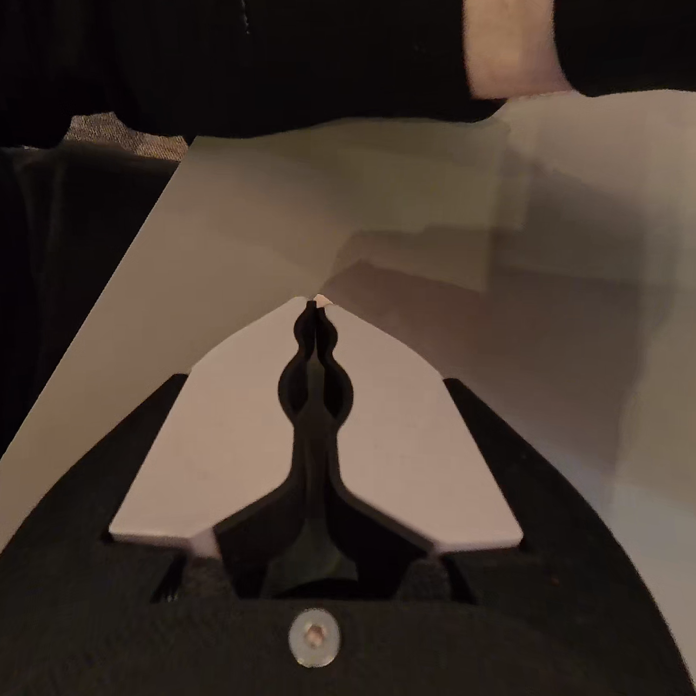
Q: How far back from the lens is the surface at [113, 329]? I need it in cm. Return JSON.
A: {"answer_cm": 16.8}
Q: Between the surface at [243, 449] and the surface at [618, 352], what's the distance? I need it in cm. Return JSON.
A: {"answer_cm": 13.3}
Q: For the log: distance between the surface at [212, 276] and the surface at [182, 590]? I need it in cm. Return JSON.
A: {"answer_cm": 13.4}
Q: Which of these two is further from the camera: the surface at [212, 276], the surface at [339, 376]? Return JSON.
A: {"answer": "surface at [212, 276]"}
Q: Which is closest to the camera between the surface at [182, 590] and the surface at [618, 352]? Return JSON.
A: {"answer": "surface at [182, 590]"}
